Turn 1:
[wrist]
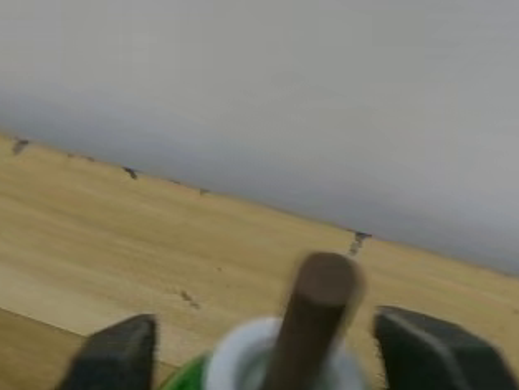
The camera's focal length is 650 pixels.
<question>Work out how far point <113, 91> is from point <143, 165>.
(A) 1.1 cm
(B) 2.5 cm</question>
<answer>B</answer>
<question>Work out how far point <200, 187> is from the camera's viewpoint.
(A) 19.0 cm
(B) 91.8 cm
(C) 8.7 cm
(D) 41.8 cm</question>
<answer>A</answer>
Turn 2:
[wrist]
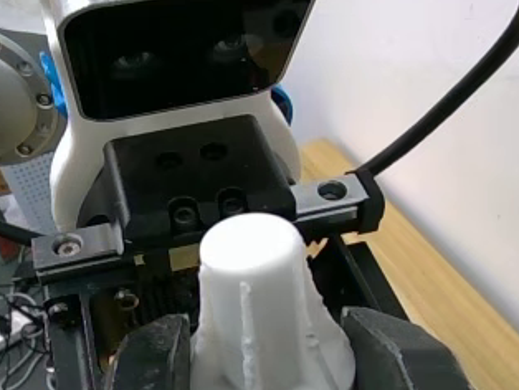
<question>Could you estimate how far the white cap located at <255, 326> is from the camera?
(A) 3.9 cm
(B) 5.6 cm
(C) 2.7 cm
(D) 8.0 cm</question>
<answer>D</answer>
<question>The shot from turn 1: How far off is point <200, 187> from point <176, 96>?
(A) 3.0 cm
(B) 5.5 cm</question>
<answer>A</answer>
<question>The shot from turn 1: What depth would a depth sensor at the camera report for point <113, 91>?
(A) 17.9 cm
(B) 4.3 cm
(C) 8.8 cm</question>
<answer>A</answer>
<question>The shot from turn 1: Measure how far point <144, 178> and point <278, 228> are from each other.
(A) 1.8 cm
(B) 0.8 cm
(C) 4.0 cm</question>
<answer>C</answer>
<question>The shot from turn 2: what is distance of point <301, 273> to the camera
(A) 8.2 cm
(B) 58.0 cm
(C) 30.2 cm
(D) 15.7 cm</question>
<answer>A</answer>
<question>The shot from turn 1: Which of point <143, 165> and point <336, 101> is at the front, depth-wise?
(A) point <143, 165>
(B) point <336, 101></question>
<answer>B</answer>
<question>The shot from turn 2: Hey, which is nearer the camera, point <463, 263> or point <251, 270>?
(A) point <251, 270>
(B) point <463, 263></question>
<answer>A</answer>
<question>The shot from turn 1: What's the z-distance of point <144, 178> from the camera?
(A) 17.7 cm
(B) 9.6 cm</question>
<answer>A</answer>
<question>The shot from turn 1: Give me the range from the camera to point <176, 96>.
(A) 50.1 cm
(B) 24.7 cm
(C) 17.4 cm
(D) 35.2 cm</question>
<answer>C</answer>
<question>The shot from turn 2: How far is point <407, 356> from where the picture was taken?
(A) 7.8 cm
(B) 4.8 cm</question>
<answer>A</answer>
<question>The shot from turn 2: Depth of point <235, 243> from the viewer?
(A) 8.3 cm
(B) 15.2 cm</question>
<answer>A</answer>
